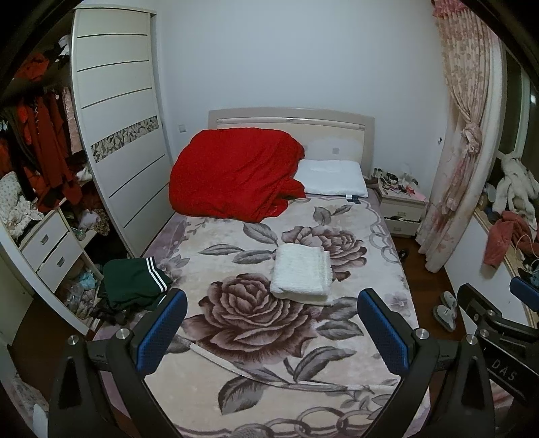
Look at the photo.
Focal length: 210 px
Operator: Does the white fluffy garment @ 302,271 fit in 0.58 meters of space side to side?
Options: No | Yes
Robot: Yes
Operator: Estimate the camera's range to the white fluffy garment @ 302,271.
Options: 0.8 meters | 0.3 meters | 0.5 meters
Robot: 0.8 meters
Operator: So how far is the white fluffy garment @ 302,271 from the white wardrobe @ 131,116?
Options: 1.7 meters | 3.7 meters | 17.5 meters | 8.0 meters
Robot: 1.7 meters
